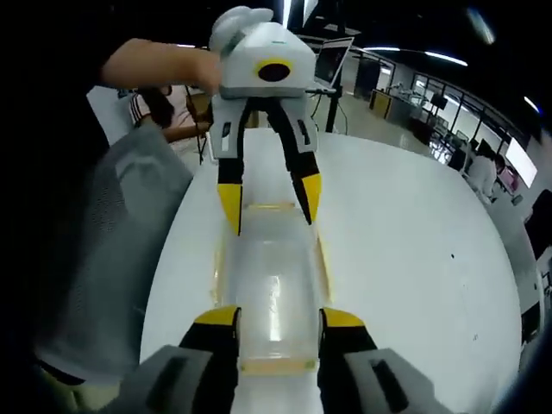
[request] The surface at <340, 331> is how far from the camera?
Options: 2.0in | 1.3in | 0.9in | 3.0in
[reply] 3.0in
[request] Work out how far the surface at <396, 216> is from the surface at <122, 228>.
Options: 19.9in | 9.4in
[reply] 19.9in
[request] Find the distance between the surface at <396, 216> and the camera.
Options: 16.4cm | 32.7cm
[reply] 32.7cm
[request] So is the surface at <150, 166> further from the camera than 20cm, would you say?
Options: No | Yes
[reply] Yes
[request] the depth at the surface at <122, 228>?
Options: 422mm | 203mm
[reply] 203mm
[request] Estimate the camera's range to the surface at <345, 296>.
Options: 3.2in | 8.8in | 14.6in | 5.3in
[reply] 8.8in
